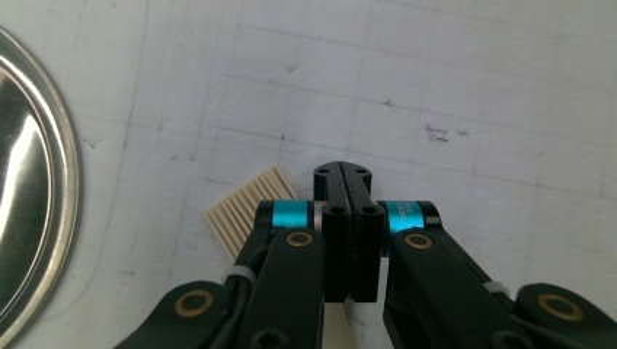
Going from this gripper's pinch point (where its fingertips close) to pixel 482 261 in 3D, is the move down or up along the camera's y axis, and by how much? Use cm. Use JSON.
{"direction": "down", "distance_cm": 2.4}

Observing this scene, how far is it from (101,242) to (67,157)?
32mm

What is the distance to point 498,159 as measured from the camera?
11.5cm

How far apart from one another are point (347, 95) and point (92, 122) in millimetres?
93

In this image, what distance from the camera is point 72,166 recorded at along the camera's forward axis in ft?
0.364

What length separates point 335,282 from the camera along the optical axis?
76 millimetres

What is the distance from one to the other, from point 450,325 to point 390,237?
27 mm

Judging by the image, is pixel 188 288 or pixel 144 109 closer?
pixel 188 288

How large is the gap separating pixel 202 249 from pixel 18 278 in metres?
0.061

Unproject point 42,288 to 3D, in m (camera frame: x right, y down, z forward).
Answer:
(-0.091, 0.039, 0.107)

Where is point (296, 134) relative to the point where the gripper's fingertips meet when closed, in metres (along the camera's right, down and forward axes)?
(-0.014, -0.022, 0.001)

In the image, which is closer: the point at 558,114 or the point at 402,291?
the point at 402,291

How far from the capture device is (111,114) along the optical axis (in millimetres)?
114

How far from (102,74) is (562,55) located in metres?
0.171

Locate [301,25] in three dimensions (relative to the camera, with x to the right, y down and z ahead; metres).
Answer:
(-0.003, -0.055, 0.117)

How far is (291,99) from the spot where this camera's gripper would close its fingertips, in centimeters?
3.8

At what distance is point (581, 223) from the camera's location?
0.114 metres

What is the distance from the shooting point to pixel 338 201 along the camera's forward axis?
0.076 meters

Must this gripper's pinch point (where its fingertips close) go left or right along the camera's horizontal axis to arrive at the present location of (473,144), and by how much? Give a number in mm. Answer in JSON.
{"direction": "right", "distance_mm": 51}

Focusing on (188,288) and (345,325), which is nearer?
(188,288)

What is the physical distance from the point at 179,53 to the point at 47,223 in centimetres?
7.5

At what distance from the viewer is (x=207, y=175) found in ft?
0.372

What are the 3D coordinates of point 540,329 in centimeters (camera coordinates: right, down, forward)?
(3.6, 2.4, 4.9)

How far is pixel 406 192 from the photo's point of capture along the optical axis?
114mm

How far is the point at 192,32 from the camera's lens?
11.6cm
